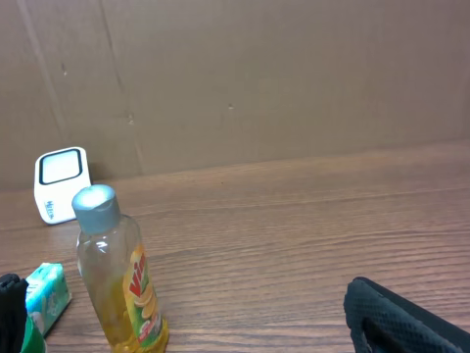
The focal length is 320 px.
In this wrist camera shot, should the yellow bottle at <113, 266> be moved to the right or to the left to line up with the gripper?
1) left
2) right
2
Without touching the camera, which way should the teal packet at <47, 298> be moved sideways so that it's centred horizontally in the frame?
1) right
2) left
1
